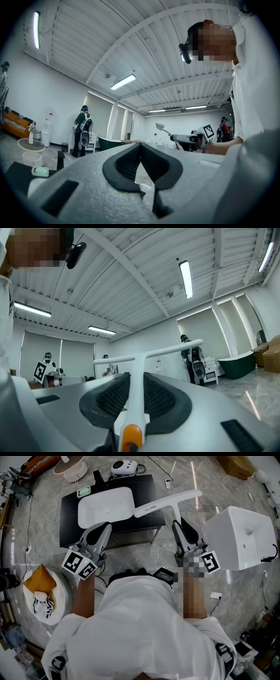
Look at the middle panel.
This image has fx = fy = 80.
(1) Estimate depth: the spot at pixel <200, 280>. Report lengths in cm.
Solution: ~170.4 centimetres.
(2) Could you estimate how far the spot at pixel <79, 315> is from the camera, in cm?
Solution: ~203.5 centimetres.
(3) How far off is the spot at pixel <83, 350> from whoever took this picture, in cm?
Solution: ~377.0 centimetres.
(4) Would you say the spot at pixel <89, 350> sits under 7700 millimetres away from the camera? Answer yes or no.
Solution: Yes.
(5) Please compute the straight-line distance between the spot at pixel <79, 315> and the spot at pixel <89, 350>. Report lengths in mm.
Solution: ~2574 millimetres.
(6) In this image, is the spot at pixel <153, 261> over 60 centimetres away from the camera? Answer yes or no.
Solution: Yes.
